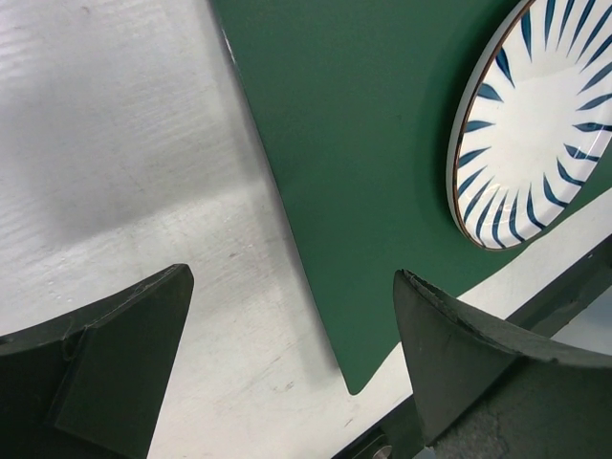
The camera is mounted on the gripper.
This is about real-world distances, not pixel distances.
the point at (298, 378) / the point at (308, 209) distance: 14 centimetres
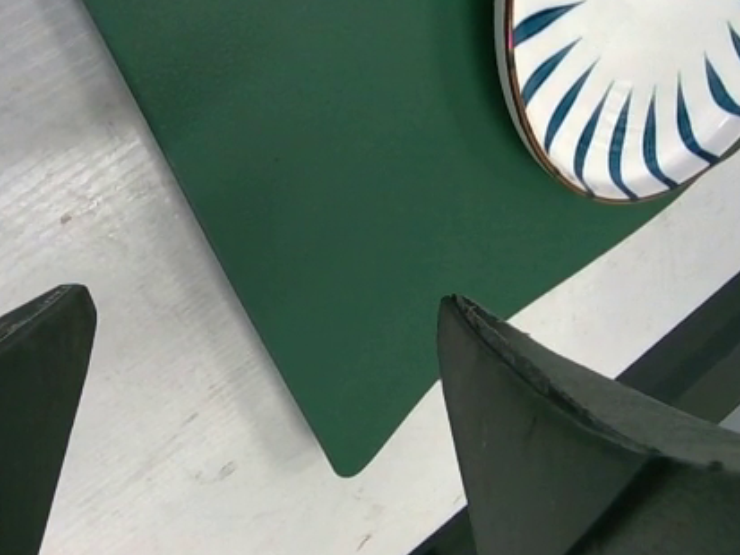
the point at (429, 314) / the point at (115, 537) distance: 15 centimetres
